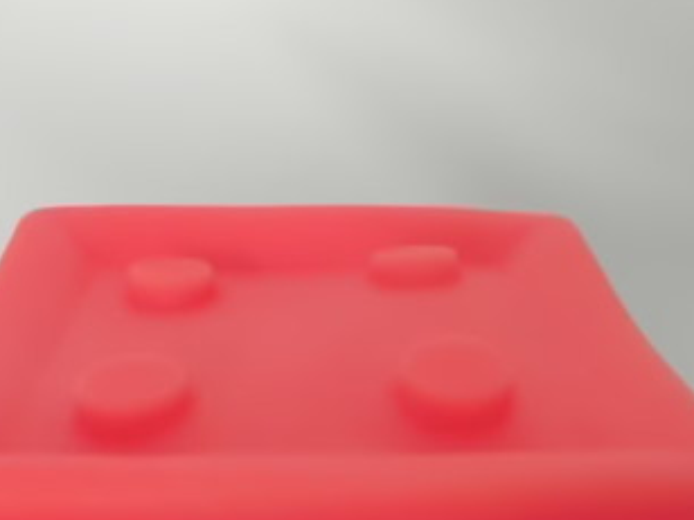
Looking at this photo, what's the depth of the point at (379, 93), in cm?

The camera is 24.1 cm from the point at (379, 93).

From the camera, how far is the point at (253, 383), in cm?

7.8 cm, roughly.

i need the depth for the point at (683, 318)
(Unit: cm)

25.9 cm, roughly.

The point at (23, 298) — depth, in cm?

I'd estimate 8.9 cm.

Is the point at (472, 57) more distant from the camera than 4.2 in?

Yes

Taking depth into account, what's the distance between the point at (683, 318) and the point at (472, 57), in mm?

They're about 77 mm apart.

